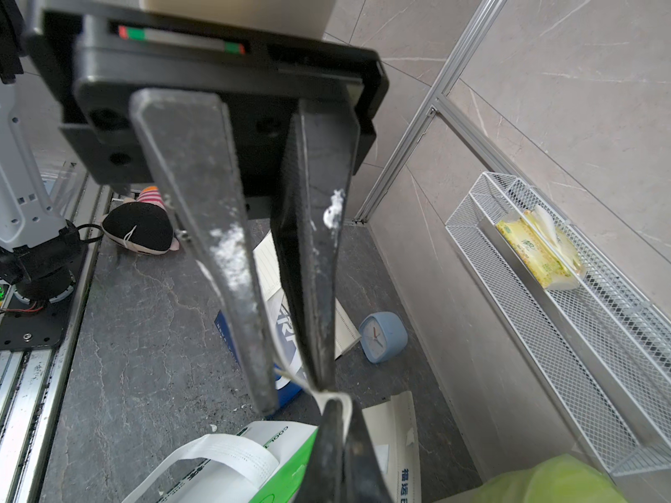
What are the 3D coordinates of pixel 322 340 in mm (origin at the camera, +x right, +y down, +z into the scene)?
(-4, 24, 81)

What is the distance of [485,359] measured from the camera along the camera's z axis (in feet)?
2.022

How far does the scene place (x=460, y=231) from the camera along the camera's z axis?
1.964 feet

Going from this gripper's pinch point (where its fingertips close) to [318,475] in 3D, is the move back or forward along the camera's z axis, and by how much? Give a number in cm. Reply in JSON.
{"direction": "back", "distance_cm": 3.2}

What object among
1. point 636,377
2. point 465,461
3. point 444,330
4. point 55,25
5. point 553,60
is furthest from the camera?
point 444,330

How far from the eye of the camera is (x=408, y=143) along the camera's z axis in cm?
83.7

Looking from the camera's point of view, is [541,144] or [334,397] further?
[541,144]

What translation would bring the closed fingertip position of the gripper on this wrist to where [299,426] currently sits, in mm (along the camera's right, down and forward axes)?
(-42, 122, 204)

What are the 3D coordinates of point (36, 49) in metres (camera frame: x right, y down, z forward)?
(-0.068, -0.043, 0.067)

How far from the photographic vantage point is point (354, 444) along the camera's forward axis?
70 mm

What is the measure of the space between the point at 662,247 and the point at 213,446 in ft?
2.049

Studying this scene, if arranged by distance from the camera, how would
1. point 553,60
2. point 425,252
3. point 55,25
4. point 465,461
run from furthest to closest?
point 425,252 → point 465,461 → point 553,60 → point 55,25

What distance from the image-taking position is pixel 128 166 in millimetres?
94

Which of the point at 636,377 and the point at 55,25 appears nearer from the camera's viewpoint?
the point at 55,25

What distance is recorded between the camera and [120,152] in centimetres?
8.9

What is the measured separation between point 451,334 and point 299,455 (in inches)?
21.85

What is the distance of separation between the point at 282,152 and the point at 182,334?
0.521 metres

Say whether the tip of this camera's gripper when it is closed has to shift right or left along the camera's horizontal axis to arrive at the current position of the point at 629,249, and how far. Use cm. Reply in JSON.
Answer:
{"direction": "right", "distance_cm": 45.5}

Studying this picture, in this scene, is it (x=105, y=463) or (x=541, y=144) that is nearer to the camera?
(x=105, y=463)

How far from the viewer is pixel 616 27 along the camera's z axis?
441 millimetres

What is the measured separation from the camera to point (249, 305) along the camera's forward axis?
0.070 meters

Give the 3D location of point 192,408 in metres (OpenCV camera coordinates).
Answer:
(-0.225, 0.233, 0.456)

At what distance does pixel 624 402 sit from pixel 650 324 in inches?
5.03

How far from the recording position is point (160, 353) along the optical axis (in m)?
0.488

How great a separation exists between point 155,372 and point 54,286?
19.6 cm

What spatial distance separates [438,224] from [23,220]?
2.515 feet

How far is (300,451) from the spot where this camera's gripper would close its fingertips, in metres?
0.201
